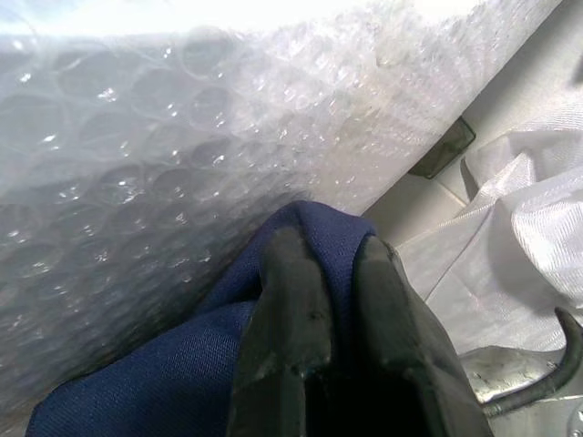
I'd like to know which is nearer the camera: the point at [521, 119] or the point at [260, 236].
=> the point at [260, 236]
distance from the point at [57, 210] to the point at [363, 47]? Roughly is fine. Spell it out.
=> seventy-seven millimetres
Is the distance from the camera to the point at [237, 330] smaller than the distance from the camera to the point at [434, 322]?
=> no
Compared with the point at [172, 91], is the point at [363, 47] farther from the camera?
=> yes
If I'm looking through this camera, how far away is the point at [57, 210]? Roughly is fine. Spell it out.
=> sixty-seven millimetres
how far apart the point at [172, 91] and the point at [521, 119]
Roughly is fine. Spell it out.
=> four hundred five millimetres
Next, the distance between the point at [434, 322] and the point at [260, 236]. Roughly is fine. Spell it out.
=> fifty-two millimetres
